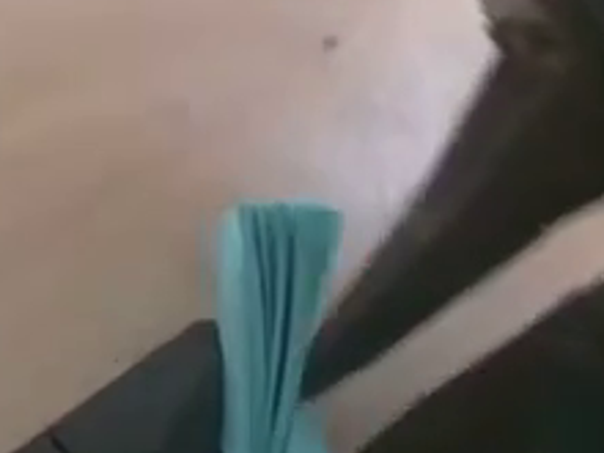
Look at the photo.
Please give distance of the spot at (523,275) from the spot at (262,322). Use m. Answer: 0.08
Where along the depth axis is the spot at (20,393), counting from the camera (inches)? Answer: 5
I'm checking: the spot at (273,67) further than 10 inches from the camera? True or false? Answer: False.
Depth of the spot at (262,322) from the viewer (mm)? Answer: 152
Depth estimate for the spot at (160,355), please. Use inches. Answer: 4
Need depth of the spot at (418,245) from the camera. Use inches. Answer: 6
